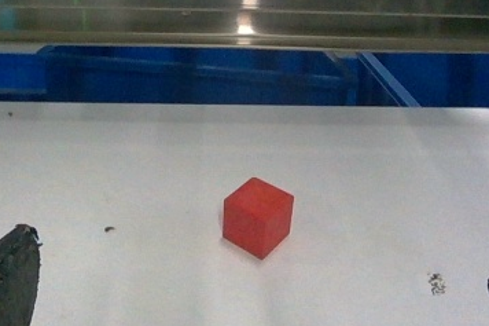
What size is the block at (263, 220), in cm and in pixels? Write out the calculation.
True size: about 5.2 cm
Edges: (224, 200), (289, 233)
Size in pixels = sqrt((289 - 224)^2 + (233 - 200)^2) = 73 px
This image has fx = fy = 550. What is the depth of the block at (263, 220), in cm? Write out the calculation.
Depth = focal length * true size / size in pixels = 550 * 5.2 / 73 = 39.2 cm
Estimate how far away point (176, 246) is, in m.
0.380
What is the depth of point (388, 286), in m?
0.352
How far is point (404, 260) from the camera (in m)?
0.371
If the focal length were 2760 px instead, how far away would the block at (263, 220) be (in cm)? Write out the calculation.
Depth = focal length * true size / size in pixels = 2760 * 5.2 / 73 = 196.6 cm
